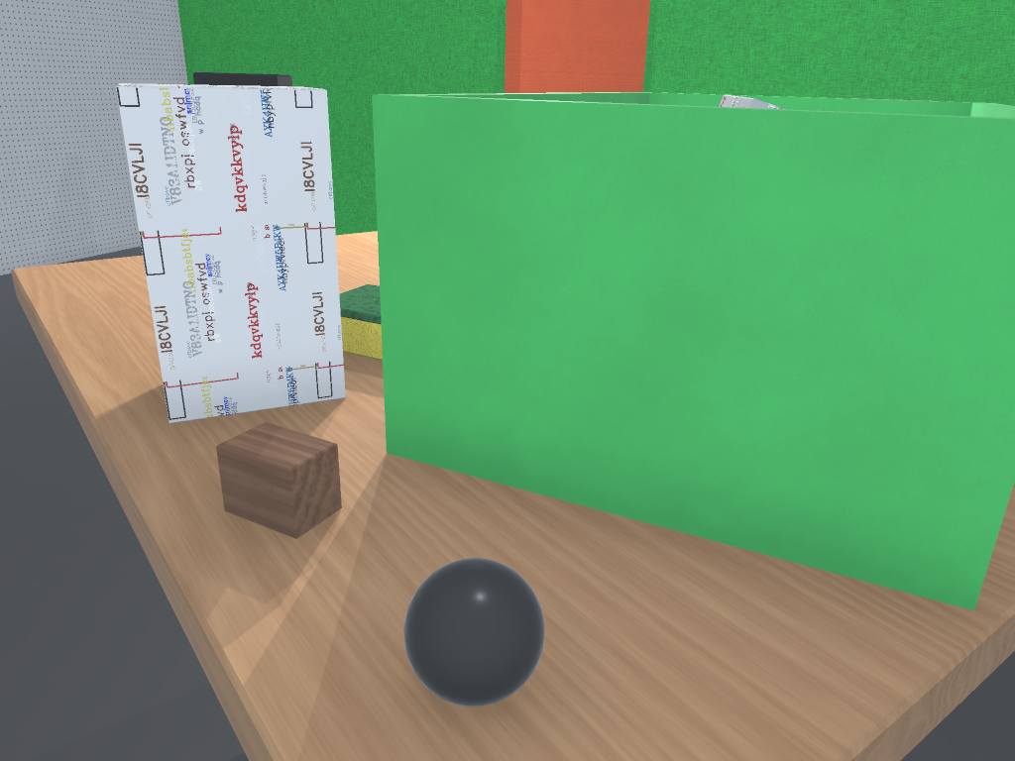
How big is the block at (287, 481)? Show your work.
Real size ≈ 5.3 cm
Edge pixels: (218, 460), (340, 498)
Size in pixels = sqrt((340 - 218)^2 + (498 - 460)^2) = 128 px
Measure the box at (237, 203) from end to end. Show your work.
Real size ≈ 17.0 cm
Edge pixels: (220, 85), (268, 408)
Size in pixels = sqrt((268 - 220)^2 + (408 - 85)^2) = 327 px
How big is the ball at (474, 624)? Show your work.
Real size ≈ 4.1 cm
Edge pixels: (474, 558), (474, 706)
Size in pixels = 706 - 558 = 148 px
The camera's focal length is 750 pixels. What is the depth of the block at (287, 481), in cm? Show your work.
Depth = focal length * real size / size in pixels = 750 * 5.3 / 128 = 31.1 cm
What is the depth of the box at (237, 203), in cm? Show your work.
Depth = focal length * real size / size in pixels = 750 * 17.0 / 327 = 39.0 cm
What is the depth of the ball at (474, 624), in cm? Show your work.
Depth = focal length * real size / size in pixels = 750 * 4.1 / 148 = 20.8 cm
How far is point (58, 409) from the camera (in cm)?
190.2
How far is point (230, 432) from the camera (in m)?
0.399
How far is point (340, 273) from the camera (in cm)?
72.1
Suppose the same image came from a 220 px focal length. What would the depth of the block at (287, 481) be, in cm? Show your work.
Depth = focal length * real size / size in pixels = 220 * 5.3 / 128 = 9.1 cm
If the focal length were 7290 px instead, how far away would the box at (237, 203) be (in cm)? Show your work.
Depth = focal length * real size / size in pixels = 7290 * 17.0 / 327 = 379.0 cm
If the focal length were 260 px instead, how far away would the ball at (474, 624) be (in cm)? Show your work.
Depth = focal length * real size / size in pixels = 260 * 4.1 / 148 = 7.2 cm
